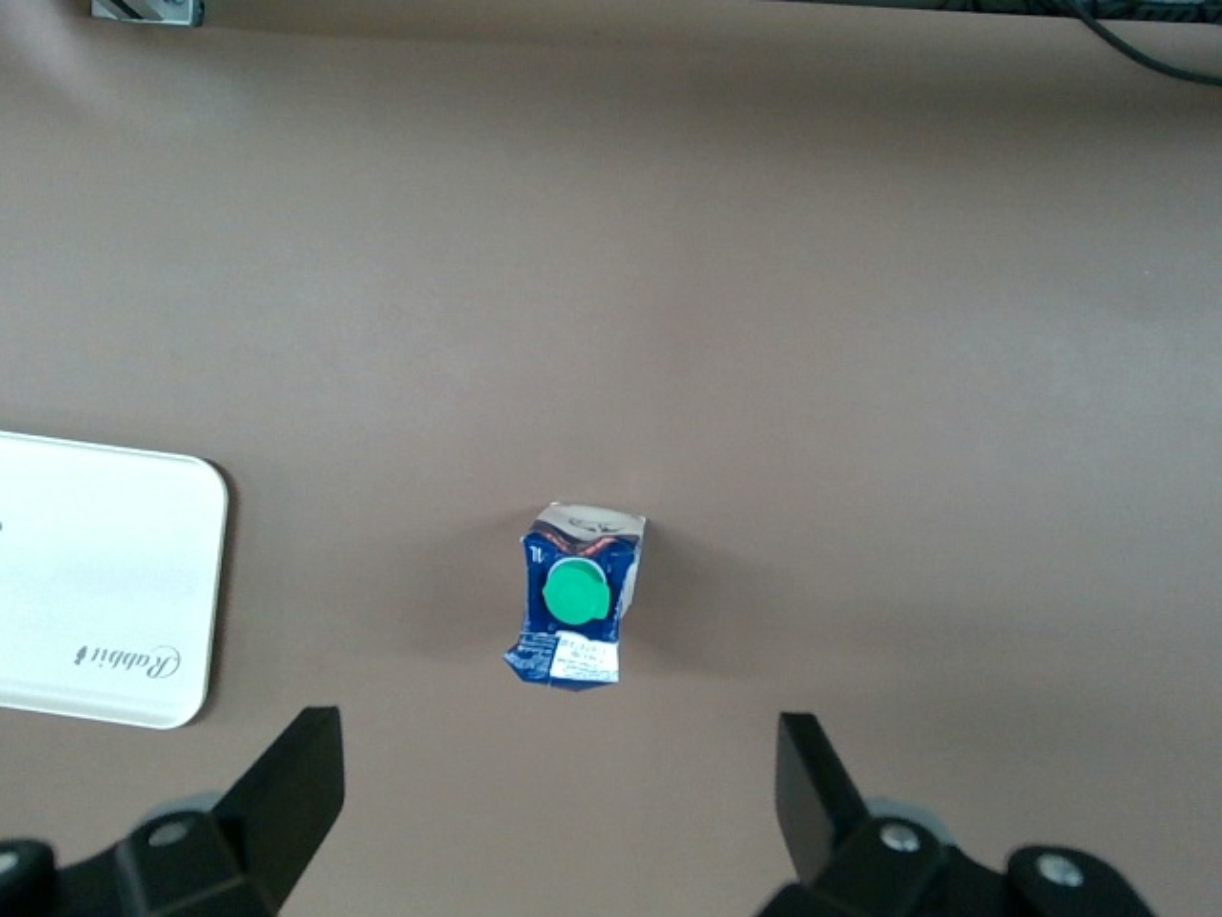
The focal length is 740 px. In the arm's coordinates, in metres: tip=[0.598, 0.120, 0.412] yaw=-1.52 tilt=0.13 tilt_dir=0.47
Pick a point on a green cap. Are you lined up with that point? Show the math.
Green cap: at (575, 591)
Where the gripper would land: (615, 576)
Offset right in the picture: about -0.020 m
Offset up in the picture: about -0.006 m
Picture right, in the arm's axes = (cos(yaw), sin(yaw)) = (cos(-1.52), sin(-1.52)) = (0.051, -0.999)
Picture up, in the arm's axes = (-sin(yaw), cos(yaw)) = (0.999, 0.051)
Move = offset right * picture right + offset up * picture up = -0.020 * (0.051, -0.999) + (-0.006) * (0.999, 0.051) = (-0.007, 0.020) m
Goal = tip + move = (0.598, 0.120) + (-0.007, 0.020) = (0.591, 0.140) m
Length of the move = sqrt((-0.007)^2 + 0.020^2) = 0.021 m
Lined up (within 0.02 m)? 0.021 >= 0.02, so no
